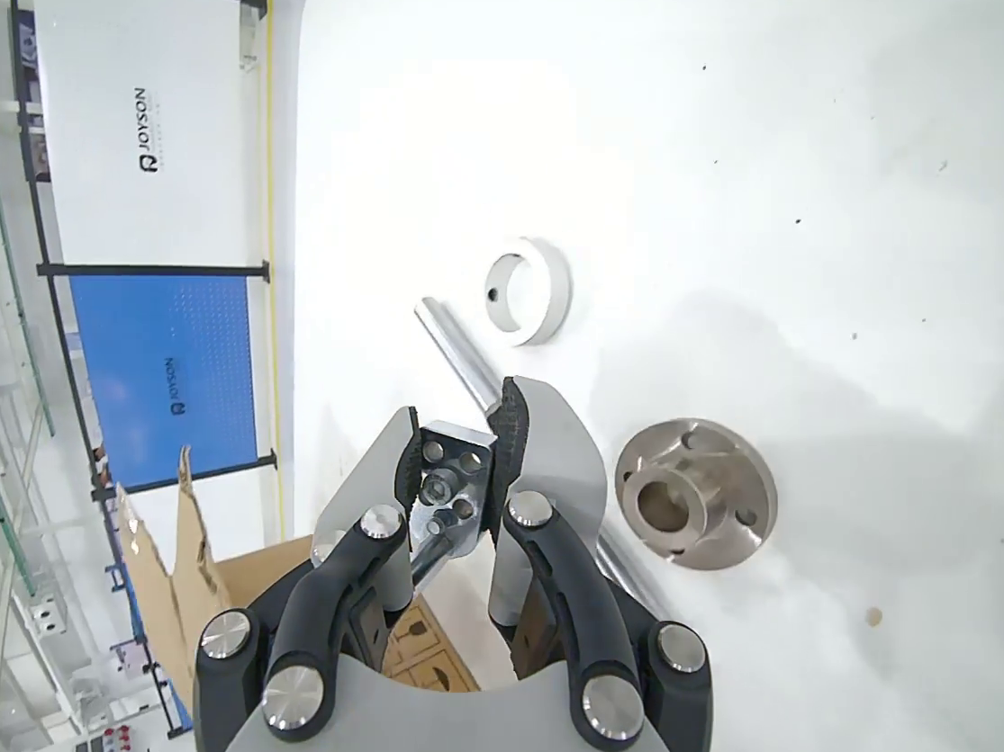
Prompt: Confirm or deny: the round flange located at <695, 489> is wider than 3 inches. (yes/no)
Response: no

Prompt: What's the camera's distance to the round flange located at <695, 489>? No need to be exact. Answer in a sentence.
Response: The depth is 5 inches.

